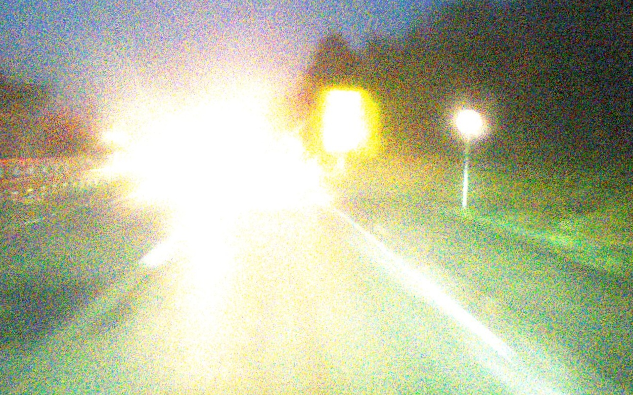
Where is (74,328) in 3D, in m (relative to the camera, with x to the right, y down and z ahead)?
(-2.12, 1.09, 7.14)

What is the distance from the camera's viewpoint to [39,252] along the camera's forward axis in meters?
12.4

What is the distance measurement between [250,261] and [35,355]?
5345 mm

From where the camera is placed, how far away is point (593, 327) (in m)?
6.87

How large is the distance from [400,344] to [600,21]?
17.9m

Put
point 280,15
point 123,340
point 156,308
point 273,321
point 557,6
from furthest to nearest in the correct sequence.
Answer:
1. point 280,15
2. point 557,6
3. point 156,308
4. point 273,321
5. point 123,340

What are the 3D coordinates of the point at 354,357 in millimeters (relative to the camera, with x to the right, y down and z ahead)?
(294, 1176, 6364)

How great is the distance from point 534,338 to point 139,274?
195 inches

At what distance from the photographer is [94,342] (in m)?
6.57

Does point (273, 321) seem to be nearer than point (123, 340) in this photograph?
No

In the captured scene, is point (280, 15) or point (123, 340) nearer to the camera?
point (123, 340)

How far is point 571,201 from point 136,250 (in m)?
12.0

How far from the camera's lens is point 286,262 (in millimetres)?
11395

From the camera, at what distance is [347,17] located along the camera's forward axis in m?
55.5

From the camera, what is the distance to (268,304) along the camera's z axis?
8351 millimetres

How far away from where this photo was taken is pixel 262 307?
8241mm

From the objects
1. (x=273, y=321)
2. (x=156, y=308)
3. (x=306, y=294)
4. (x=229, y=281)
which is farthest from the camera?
(x=229, y=281)

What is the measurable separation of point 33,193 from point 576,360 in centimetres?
1684

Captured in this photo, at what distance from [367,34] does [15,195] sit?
3882 cm

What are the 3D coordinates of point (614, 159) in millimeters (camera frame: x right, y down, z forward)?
(7615, -927, 21134)

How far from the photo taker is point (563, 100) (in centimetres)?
2621

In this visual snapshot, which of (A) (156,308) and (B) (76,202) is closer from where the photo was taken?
(A) (156,308)

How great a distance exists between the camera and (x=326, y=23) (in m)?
55.6
